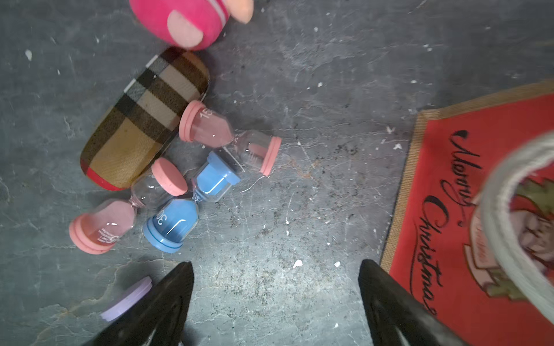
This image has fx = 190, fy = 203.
Input: Teleop check — nudging the hand 30 cm forward, would it still be short of the plaid case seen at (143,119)?
Options: No | Yes
Output: No
Input: Measured only along the gripper's pointing direction, how far away from the fingertips is the blue hourglass?
Options: 2 cm | 9 cm | 5 cm
Output: 9 cm
Input: lateral/vertical alignment correction for the plaid case
Options: left by 13 cm / down by 4 cm | right by 13 cm / up by 4 cm | left by 13 cm / up by 4 cm | right by 13 cm / down by 4 cm
Output: left by 13 cm / up by 4 cm
Input: Align with the blue hourglass: left or right?
Options: right | left
Output: left
